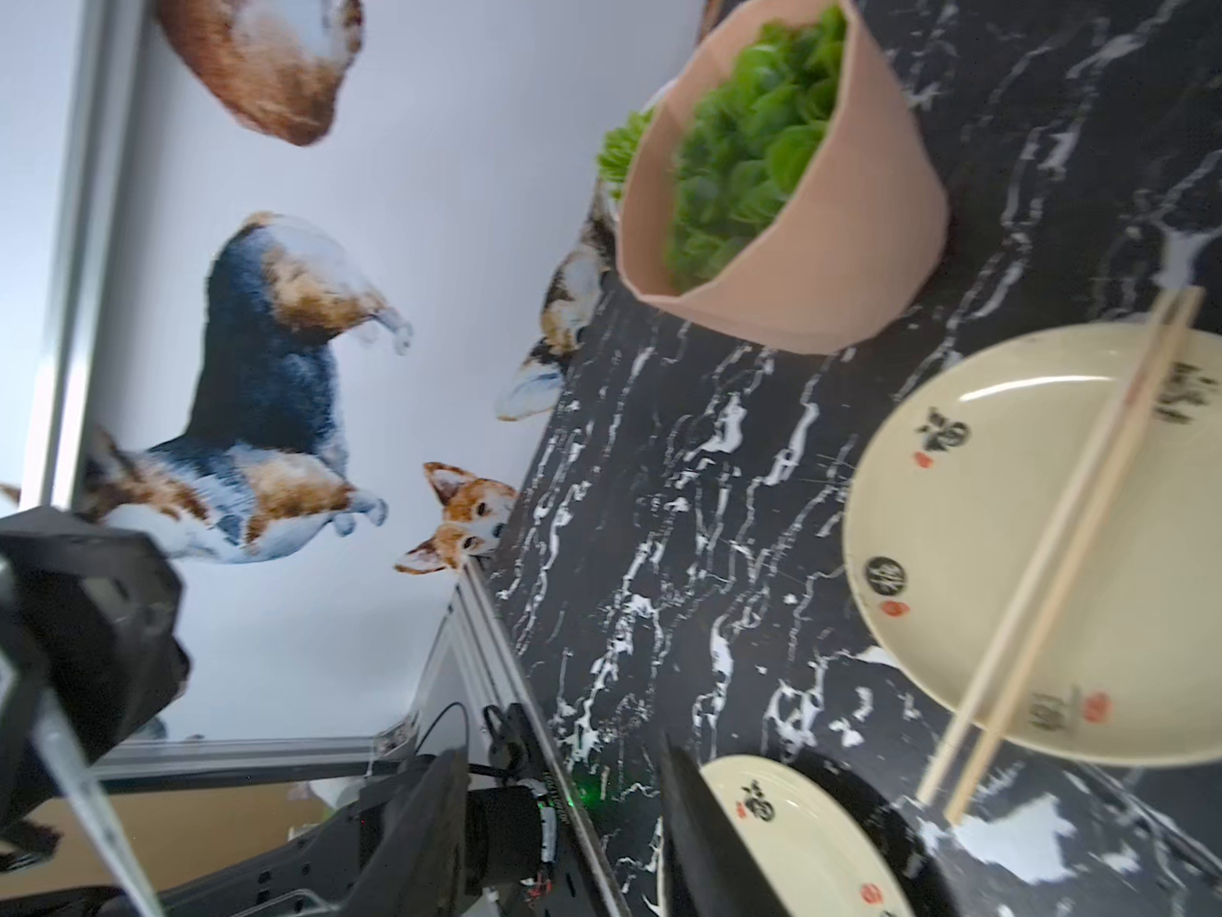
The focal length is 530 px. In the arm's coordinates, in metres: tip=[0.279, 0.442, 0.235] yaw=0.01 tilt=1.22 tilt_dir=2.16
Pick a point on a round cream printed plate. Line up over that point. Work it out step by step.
Round cream printed plate: at (1176, 636)
Spot straight below the gripper: (1023, 761)
Error right in the picture: about 0.054 m
Error up in the picture: about 0.036 m
Picture right, in the arm's axes = (cos(yaw), sin(yaw)) = (cos(0.01), sin(0.01)) = (1.000, 0.010)
Picture up, in the arm's axes = (-sin(yaw), cos(yaw)) = (-0.010, 1.000)
Move = error right * picture right + error up * picture up = 0.054 * (1.000, 0.010) + 0.036 * (-0.010, 1.000) = (0.054, 0.037) m
Target = tip + move = (0.279, 0.442) + (0.054, 0.037) = (0.333, 0.479) m
Distance to move = sqrt(0.054^2 + 0.037^2) = 0.065 m
Lined up to begin with (within 0.02 m)? 0.065 >= 0.02, so no
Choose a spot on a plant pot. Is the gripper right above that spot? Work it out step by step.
Plant pot: at (843, 259)
Spot straight below the gripper: (1023, 761)
Error right in the picture: about 0.017 m (measured parallel to the ground, though from here the point appears left of the landing spot)
Error up in the picture: about 0.182 m
Picture right, in the arm's axes = (cos(yaw), sin(yaw)) = (cos(0.01), sin(0.01)) = (1.000, 0.010)
Picture up, in the arm's axes = (-sin(yaw), cos(yaw)) = (-0.010, 1.000)
Move = error right * picture right + error up * picture up = 0.017 * (1.000, 0.010) + 0.182 * (-0.010, 1.000) = (0.015, 0.182) m
Target = tip + move = (0.279, 0.442) + (0.015, 0.182) = (0.294, 0.624) m
Distance to move = sqrt(0.015^2 + 0.182^2) = 0.183 m
Lined up (within 0.02 m)? 0.183 >= 0.02, so no
